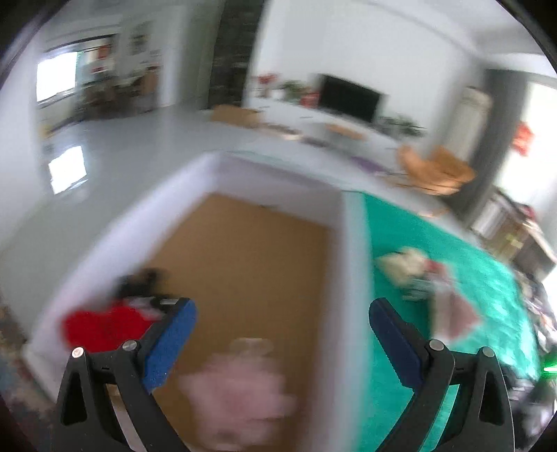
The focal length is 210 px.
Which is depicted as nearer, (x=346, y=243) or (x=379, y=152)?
(x=346, y=243)

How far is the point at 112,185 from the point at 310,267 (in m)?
1.87

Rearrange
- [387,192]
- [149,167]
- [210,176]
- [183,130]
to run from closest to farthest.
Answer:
[210,176]
[149,167]
[387,192]
[183,130]

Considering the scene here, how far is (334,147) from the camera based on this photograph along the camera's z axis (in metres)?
2.65

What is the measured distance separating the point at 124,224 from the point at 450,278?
22.37 inches

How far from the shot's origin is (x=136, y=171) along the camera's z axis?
1559mm

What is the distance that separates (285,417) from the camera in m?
0.17

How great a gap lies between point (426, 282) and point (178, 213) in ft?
1.53

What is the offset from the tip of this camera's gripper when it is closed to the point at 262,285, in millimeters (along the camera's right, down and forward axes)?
(-28, 32, 171)

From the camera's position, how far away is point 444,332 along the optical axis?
271mm

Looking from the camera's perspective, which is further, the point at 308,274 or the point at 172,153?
the point at 172,153

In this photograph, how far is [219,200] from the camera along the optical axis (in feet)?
1.39

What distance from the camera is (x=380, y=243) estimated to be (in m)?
0.46

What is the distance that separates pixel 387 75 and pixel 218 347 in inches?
125.17

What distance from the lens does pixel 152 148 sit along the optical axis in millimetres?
1913

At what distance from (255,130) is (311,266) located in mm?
2743

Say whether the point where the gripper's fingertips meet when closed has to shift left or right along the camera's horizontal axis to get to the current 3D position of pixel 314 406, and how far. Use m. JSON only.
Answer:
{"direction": "right", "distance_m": 0.036}

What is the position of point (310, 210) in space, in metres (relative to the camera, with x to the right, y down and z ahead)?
(0.057, -0.055, 0.422)

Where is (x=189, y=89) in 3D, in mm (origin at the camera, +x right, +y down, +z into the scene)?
(-1688, -2723, 2945)

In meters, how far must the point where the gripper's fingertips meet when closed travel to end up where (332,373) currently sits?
0.12

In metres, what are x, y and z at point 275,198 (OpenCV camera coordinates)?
(-0.012, -0.081, 0.427)

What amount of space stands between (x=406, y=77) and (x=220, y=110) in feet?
8.56

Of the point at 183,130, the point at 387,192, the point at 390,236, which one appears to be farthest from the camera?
the point at 183,130

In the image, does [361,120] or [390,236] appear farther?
[361,120]

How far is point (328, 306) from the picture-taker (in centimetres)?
28.8

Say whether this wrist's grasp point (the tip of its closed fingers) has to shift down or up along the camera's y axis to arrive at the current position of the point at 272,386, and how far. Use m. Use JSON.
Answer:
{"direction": "down", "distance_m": 0.129}

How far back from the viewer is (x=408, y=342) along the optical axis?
0.224ft
